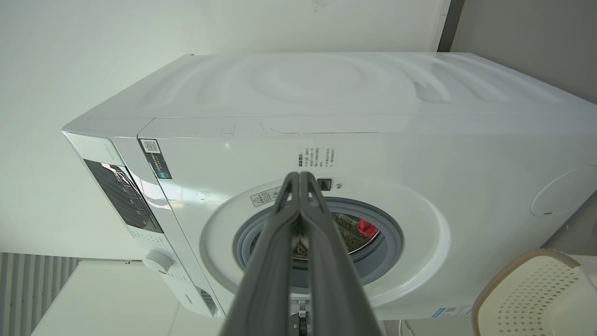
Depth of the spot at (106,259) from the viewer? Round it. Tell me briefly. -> The estimated depth of the spot at (106,259) from the camera is 145 centimetres.
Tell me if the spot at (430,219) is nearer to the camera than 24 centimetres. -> No.
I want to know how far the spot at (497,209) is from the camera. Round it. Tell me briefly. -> The range from the camera to the spot at (497,209) is 36 centimetres.
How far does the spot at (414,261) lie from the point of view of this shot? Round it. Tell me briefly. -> Measured from the camera, the spot at (414,261) is 49 centimetres away.
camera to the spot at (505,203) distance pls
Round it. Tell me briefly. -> From where the picture was taken, the spot at (505,203) is about 36 centimetres away.
